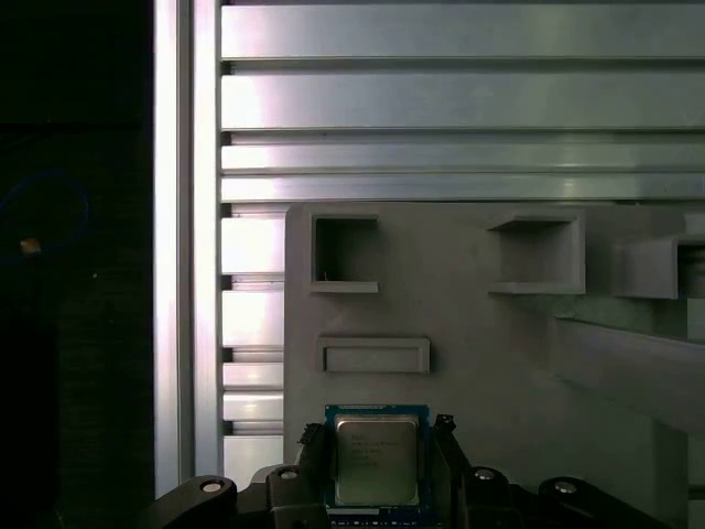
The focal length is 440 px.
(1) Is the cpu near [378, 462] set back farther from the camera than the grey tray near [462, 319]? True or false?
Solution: False.
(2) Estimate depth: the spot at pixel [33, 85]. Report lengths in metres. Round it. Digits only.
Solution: 1.11
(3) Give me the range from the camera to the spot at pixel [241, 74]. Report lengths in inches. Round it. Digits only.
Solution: 10
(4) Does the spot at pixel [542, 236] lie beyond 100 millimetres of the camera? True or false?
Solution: True.
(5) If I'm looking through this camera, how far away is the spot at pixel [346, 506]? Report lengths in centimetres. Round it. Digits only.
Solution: 15
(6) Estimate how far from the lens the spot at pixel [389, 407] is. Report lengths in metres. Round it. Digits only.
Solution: 0.16
